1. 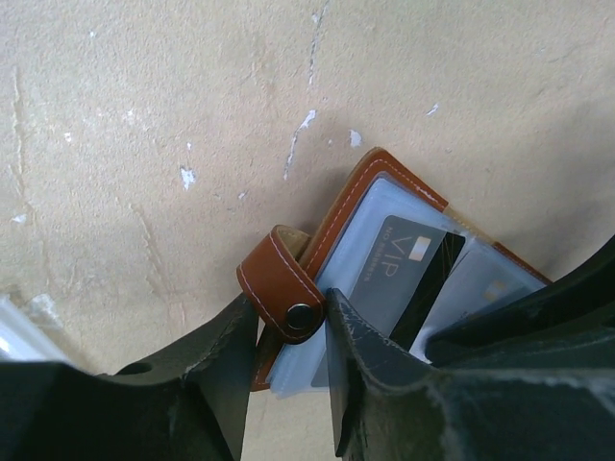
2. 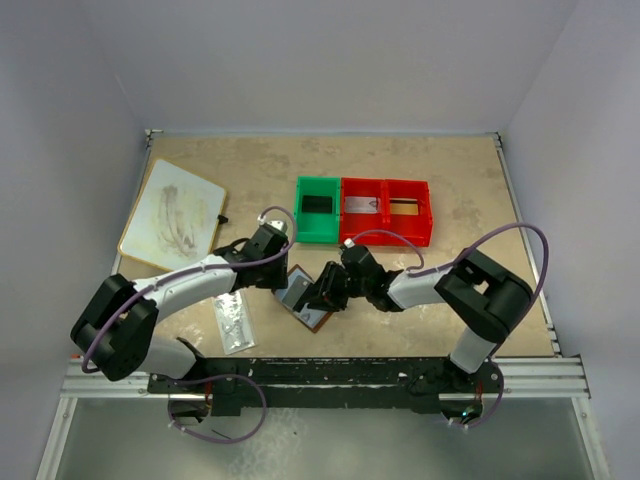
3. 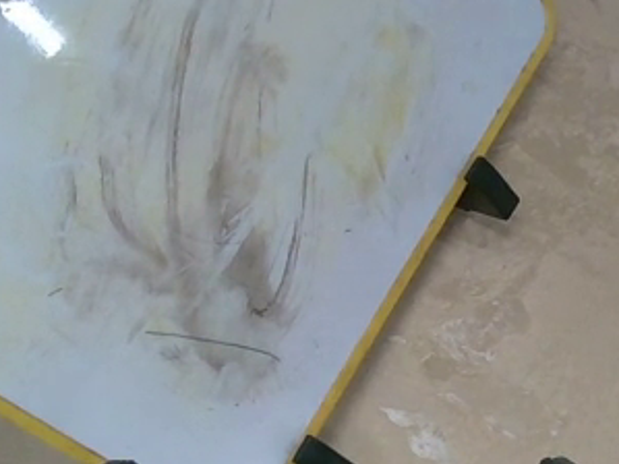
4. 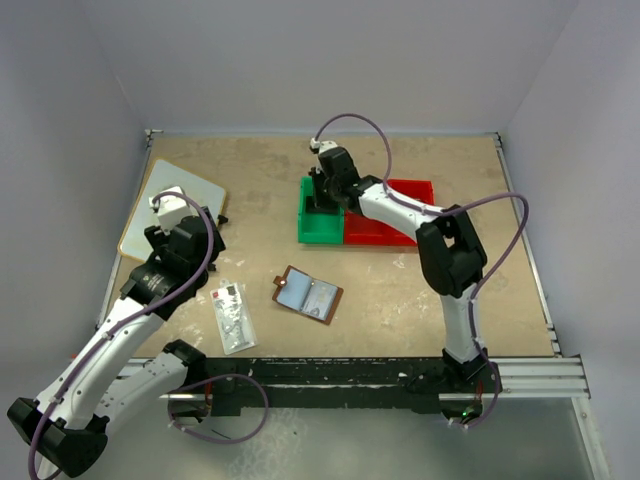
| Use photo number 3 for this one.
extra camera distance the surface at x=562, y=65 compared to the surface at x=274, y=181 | 99mm |
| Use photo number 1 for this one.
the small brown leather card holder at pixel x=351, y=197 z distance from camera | 135mm |
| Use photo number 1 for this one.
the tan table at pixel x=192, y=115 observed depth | 142mm |
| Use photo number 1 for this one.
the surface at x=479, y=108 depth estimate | 166mm |
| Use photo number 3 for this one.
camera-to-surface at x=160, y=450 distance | 295mm |
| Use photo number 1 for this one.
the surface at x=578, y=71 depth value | 171mm |
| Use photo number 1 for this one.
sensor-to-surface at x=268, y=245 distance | 129mm |
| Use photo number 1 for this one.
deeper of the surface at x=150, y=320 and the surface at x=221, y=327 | The surface at x=150, y=320 |
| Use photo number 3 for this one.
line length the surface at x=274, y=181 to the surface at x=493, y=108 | 122mm |
